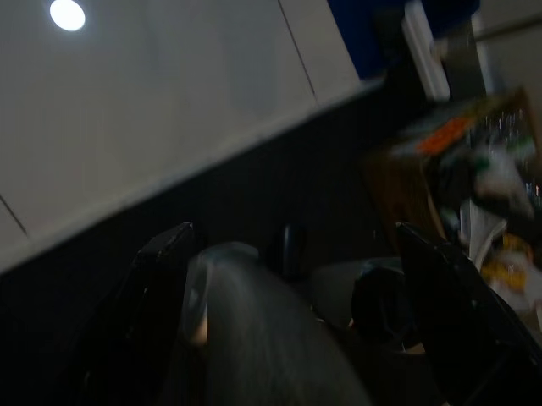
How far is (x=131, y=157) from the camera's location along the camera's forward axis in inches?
22.78

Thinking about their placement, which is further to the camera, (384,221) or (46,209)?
(384,221)

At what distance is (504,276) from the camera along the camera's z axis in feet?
2.121

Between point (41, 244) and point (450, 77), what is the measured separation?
3.004ft

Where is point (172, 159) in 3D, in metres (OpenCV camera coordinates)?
(-0.178, -0.074, 0.604)

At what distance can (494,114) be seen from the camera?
0.685m

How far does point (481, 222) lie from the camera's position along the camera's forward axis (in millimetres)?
642

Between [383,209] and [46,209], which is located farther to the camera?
[383,209]

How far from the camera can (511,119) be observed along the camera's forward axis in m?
0.687

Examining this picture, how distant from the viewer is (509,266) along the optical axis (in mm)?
646

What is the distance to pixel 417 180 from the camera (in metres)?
0.611

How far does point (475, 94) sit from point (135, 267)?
91.2 centimetres

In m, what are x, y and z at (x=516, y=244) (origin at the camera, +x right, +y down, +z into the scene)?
(0.459, 0.082, 0.652)

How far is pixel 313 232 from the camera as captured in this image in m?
0.710

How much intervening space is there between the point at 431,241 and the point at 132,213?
0.578 metres

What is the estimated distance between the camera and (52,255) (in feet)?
1.794

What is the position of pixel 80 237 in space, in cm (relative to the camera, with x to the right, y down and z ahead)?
(-31.7, 5.9, 56.4)

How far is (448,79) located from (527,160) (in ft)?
0.899

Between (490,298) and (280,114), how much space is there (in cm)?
64.4

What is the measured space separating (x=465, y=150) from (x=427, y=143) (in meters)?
0.073

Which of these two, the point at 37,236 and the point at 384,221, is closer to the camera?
the point at 37,236
